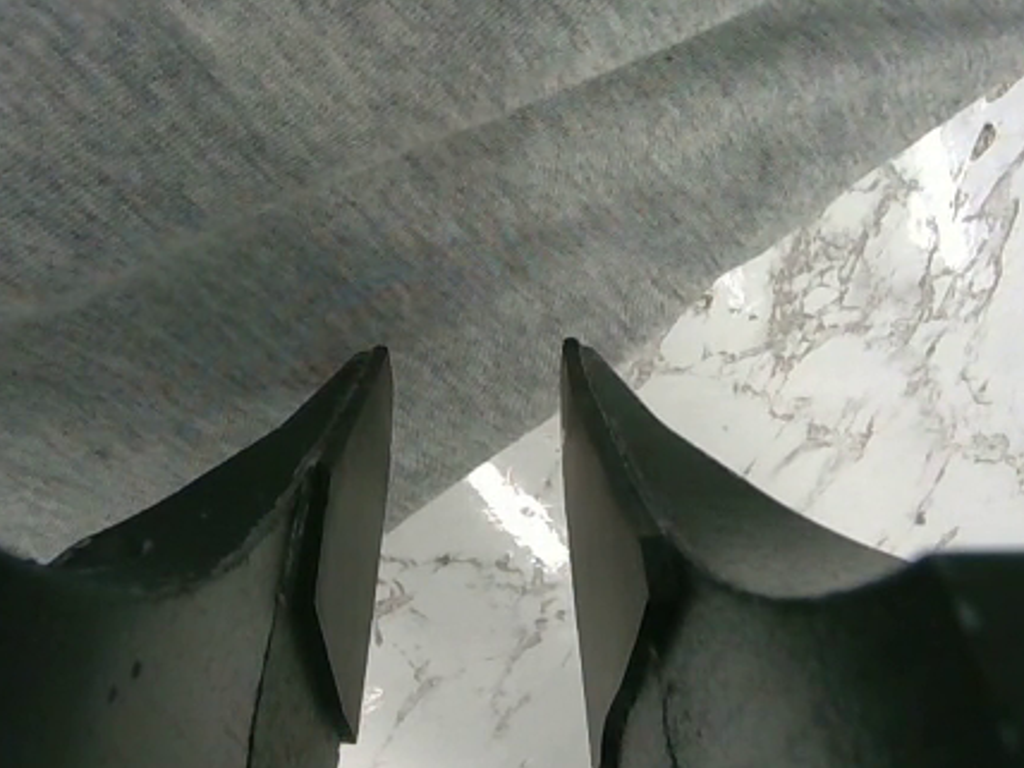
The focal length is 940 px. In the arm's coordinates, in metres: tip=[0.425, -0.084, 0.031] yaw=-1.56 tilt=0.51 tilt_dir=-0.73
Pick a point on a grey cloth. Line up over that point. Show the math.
Grey cloth: pixel (187, 37)
Going straight down, the gripper lands at: (447, 329)
Error right in the picture ≈ -0.035 m
Error up in the picture ≈ 0.060 m
Picture right, in the arm's axes = (cos(yaw), sin(yaw)) = (cos(-1.56), sin(-1.56)) = (0.011, -1.000)
Picture up, in the arm's axes = (-sin(yaw), cos(yaw)) = (1.000, 0.011)
Move = error right × picture right + error up × picture up = -0.035 × (0.011, -1.000) + 0.060 × (1.000, 0.011) = (0.060, 0.036) m
Target = tip + move = (0.425, -0.084) + (0.060, 0.036) = (0.485, -0.048) m
Length of the move = √(0.060² + 0.036²) = 0.070 m
Lined up before moving (within 0.02 m)? 0.070 ≥ 0.02, so no
